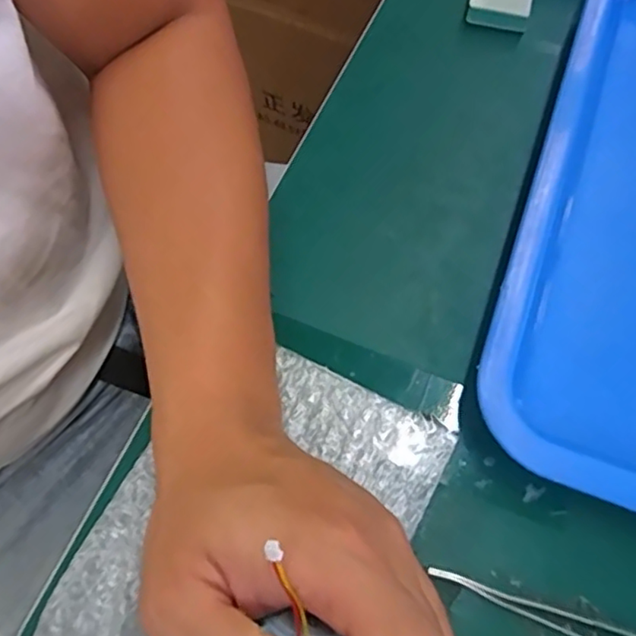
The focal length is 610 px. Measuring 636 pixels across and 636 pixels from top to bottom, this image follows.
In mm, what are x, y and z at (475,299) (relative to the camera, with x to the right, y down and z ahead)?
(78, -10, 299)

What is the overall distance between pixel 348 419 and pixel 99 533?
0.375 ft

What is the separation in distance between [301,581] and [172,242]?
14.8cm

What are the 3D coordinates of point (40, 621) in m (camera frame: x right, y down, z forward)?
(-0.108, 0.118, 0.254)

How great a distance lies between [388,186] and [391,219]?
2.1 cm

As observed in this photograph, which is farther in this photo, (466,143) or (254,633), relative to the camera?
(466,143)

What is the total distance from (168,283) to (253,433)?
0.246 ft

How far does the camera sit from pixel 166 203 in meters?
0.266

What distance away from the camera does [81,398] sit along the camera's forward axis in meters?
0.402

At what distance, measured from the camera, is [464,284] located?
1.003ft

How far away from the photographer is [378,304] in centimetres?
30.6

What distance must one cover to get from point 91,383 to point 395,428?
0.727 feet

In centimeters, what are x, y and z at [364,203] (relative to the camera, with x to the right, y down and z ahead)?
(2.6, -6.3, 33.0)

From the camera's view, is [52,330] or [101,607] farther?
[52,330]

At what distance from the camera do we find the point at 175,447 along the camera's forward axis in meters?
0.228

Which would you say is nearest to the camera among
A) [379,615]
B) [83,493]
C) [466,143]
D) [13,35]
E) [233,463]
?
[379,615]

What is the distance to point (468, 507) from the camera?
0.880ft

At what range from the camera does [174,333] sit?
247 millimetres

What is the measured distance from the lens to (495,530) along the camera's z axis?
0.264 m

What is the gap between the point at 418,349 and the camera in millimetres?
294

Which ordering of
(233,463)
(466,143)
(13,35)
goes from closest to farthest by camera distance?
1. (233,463)
2. (13,35)
3. (466,143)

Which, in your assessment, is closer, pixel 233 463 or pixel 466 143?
pixel 233 463

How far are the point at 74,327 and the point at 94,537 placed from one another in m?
0.128
